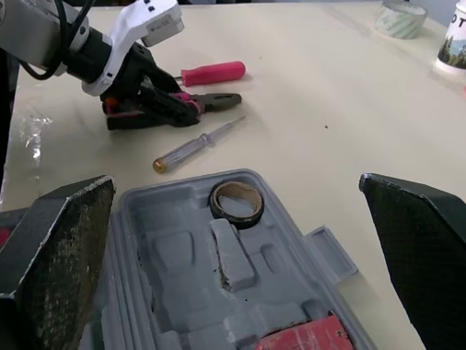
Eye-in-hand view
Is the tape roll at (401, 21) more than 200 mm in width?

No.

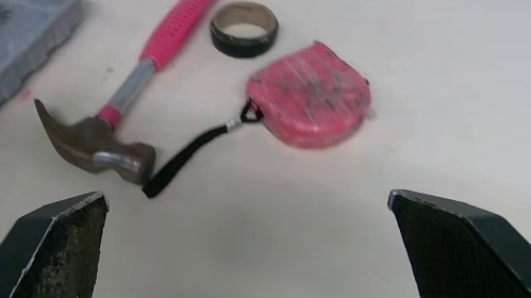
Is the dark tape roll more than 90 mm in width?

No.

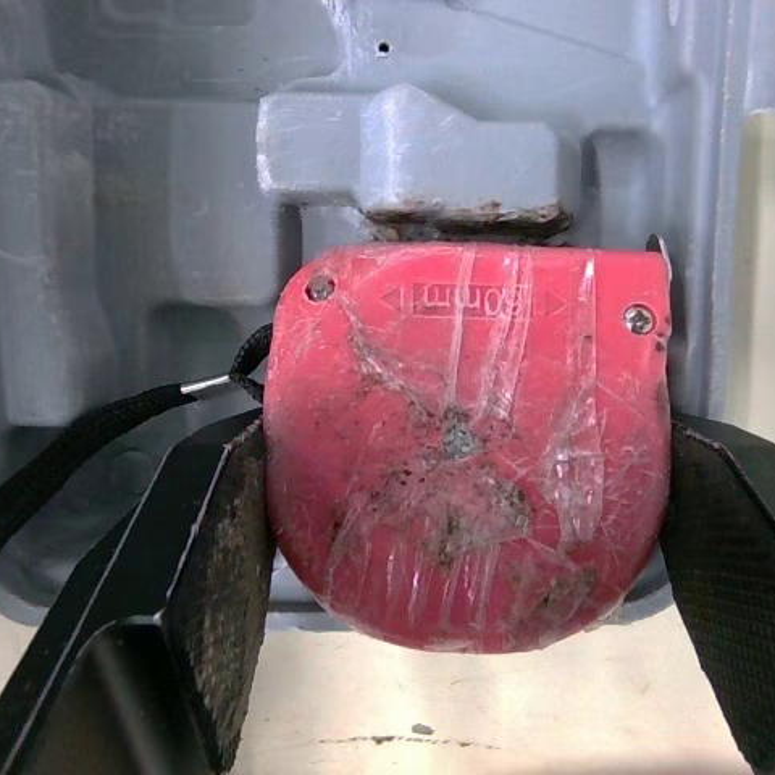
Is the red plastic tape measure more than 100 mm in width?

No.

